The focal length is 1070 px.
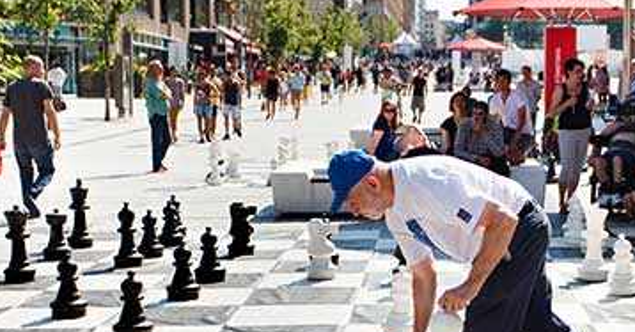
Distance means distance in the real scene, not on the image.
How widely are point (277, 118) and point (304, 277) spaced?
90.9 ft

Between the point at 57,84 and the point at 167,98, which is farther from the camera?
the point at 57,84

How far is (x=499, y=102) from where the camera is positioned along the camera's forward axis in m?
15.6

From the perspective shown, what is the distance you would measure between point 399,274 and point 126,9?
30543 millimetres

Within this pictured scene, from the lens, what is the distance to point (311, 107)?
150ft

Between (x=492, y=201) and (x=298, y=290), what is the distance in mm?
4771

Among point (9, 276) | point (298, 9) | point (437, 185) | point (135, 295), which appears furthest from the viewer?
point (298, 9)

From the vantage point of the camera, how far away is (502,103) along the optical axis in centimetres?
1533

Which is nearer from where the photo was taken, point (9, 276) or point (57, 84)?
point (9, 276)

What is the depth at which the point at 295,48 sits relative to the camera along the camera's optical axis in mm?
67531

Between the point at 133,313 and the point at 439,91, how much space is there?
58.6 m

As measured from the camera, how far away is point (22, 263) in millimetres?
9135

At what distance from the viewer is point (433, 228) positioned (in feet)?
13.2

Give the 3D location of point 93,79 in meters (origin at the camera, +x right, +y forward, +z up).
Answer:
(-11.76, 57.53, 4.56)

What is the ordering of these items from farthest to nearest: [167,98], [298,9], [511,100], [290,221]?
[298,9]
[167,98]
[511,100]
[290,221]

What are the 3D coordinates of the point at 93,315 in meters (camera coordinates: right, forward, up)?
(-1.61, 7.85, -1.08)

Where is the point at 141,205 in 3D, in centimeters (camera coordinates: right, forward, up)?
(-229, 1413, -51)

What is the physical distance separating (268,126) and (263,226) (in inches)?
762

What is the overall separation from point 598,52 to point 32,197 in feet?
98.8

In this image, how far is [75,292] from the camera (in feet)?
25.5

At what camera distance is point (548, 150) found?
684 inches

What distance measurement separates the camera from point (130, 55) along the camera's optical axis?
38.1 m
